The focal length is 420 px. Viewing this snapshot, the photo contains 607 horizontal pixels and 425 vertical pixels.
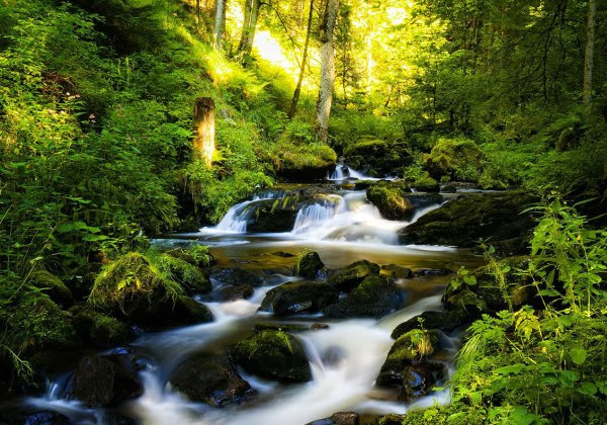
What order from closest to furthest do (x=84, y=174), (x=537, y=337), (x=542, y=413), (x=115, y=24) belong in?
(x=542, y=413)
(x=537, y=337)
(x=84, y=174)
(x=115, y=24)

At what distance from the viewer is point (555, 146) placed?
10.6m

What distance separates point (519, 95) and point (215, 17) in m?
10.6

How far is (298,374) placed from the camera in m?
4.15

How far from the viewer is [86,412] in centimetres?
351

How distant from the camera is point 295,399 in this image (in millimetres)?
3906

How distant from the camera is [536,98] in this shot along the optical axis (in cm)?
878

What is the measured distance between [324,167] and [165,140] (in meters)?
6.87

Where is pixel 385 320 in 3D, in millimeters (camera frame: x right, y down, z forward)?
(1015, 1327, 5160)

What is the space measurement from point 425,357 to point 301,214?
6934mm

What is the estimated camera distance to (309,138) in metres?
14.9

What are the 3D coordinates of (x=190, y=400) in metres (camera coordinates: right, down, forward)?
(-1.03, 1.71, 3.83)

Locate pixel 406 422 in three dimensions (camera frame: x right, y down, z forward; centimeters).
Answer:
(68, 139, 278)

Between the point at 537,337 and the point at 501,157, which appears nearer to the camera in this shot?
the point at 537,337

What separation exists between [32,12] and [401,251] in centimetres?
937

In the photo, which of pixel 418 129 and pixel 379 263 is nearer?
pixel 379 263

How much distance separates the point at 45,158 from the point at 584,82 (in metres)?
9.48

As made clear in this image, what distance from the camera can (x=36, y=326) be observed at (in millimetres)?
3887

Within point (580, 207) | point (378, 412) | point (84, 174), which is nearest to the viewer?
point (378, 412)

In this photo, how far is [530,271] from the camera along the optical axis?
3.07 m

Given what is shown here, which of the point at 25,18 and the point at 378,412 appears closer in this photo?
the point at 378,412

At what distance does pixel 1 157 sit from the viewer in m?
5.06

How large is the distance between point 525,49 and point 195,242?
23.5 feet
